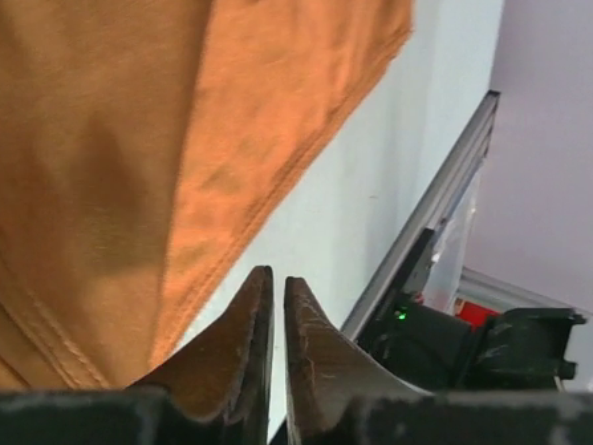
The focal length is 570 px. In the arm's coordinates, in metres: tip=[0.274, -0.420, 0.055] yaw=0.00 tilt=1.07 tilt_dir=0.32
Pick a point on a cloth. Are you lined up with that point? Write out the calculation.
Cloth: pixel (43, 81)
Where the gripper would land if it went straight down: (150, 237)
Gap right in the image ≈ -0.024 m
Gap up in the image ≈ 0.056 m
Image right, in the arm's axes = (cos(yaw), sin(yaw)) = (cos(0.00), sin(0.00)) = (1.000, 0.000)
Image up, in the arm's axes = (-sin(yaw), cos(yaw)) = (0.000, 1.000)
Move = gap right × image right + gap up × image up = -0.024 × (1.000, 0.000) + 0.056 × (0.000, 1.000) = (-0.024, 0.056) m
New position = tip + move = (0.274, -0.420) + (-0.024, 0.056) = (0.250, -0.364) m
Length of the move = √((-0.024)² + 0.056²) = 0.061 m
Lined up (within 0.02 m)? 0.061 ≥ 0.02, so no
